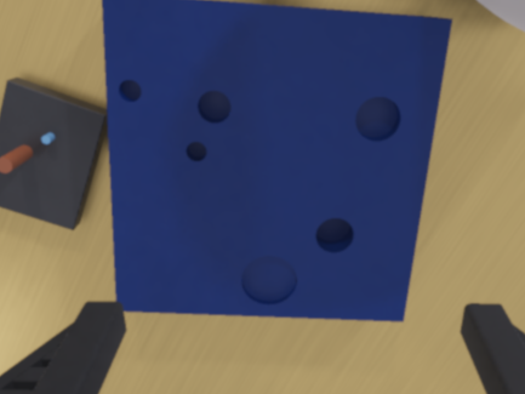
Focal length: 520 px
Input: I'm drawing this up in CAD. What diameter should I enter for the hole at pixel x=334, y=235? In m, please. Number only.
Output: 0.02
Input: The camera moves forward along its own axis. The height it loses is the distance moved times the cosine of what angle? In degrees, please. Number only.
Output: 21
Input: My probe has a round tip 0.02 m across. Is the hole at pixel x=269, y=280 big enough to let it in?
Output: Yes
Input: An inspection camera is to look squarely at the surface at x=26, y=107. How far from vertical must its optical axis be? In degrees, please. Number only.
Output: 0
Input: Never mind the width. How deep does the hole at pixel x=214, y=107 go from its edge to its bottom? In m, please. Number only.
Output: 0.01
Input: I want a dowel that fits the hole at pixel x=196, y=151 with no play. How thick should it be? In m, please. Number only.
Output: 0.01
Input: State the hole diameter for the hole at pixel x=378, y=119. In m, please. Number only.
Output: 0.02
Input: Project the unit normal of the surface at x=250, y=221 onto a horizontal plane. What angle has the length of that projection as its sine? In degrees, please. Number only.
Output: 0
